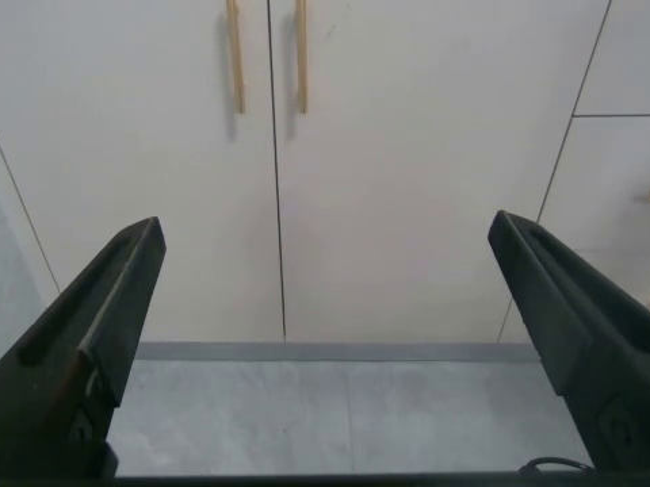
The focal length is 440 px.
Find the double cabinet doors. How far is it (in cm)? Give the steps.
Pixel: (271, 177)
Endpoints: (11, 171), (551, 171)
Span in the image = 551 − 11 = 540 px
Actual span ≈ 80.6 cm
Distance from the camera = focal length × actual span / span in the image = 440 × 80.6 / 540 = 65.7 cm
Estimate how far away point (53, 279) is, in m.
0.775
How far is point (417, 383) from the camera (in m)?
0.927
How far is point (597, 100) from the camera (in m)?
0.592
